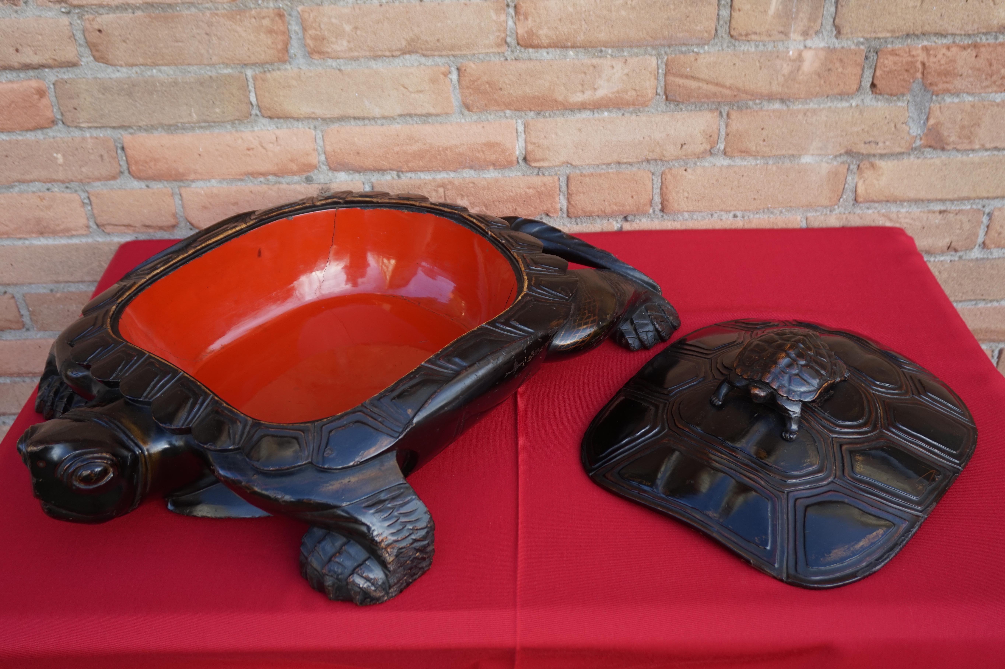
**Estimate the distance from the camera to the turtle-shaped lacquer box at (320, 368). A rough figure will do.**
36 in

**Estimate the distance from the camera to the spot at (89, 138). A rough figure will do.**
46 in

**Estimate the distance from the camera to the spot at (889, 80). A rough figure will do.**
44 in

